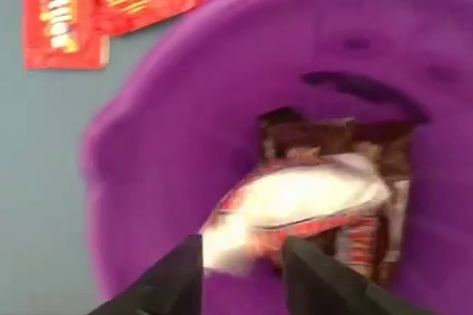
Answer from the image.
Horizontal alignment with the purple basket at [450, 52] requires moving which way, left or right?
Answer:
To reach the purple basket at [450, 52], the hand has to go right.
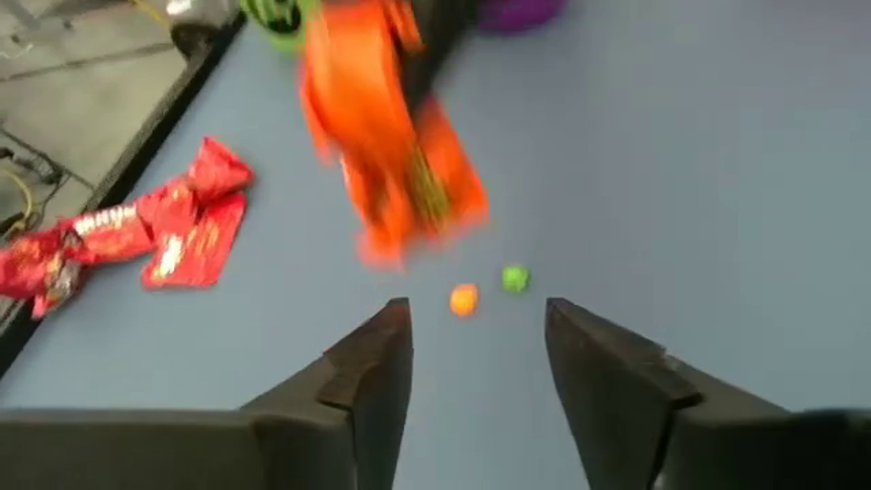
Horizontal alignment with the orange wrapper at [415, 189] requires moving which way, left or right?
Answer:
To reach the orange wrapper at [415, 189], the hand has to go left.
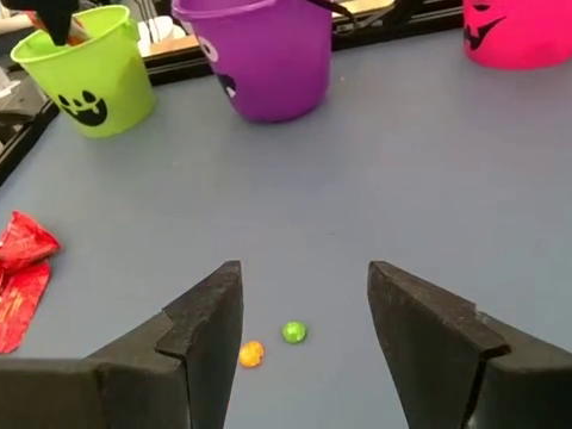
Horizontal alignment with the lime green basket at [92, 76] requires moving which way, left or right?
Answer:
To reach the lime green basket at [92, 76], the hand has to go left.
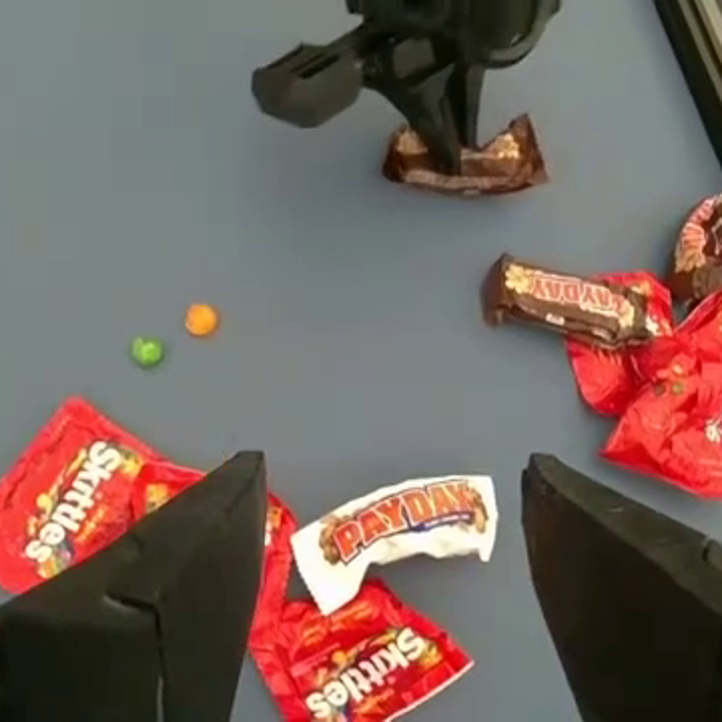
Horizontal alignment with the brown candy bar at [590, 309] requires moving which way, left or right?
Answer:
To reach the brown candy bar at [590, 309], the hand has to go right.
